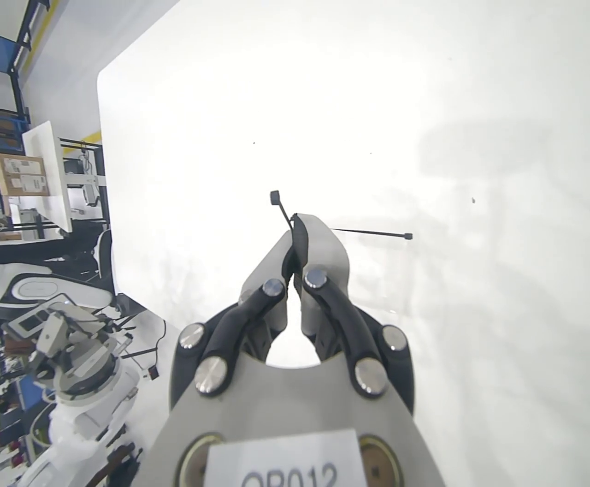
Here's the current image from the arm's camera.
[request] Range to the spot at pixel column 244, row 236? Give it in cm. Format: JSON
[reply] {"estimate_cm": 31.5}
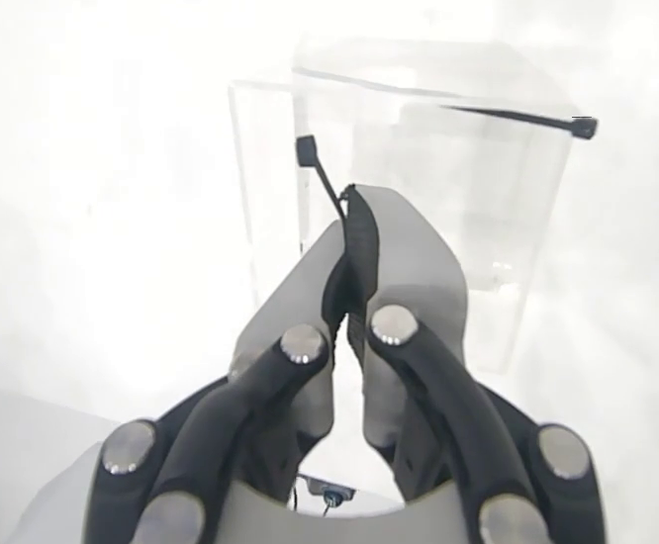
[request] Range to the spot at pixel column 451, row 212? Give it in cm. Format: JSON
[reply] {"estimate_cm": 16.8}
